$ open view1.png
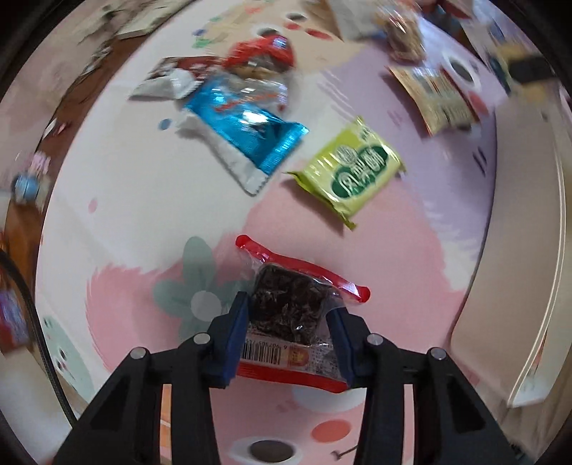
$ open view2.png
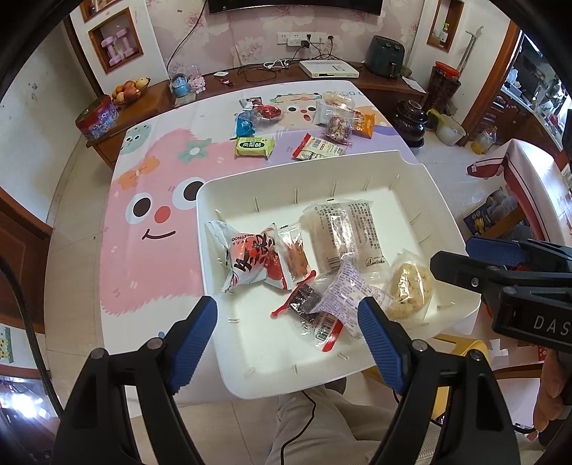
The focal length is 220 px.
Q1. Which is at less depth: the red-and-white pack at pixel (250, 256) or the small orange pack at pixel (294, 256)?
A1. the red-and-white pack

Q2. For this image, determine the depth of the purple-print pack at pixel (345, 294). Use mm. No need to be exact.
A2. 228 mm

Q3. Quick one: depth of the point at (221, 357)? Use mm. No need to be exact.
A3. 184 mm

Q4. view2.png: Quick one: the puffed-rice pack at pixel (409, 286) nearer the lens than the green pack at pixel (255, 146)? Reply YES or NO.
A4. YES

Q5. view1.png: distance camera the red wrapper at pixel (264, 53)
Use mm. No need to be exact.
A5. 107 mm

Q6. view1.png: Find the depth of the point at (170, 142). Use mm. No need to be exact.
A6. 131 mm

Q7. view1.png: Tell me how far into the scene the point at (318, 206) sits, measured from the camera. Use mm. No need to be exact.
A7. 133 mm

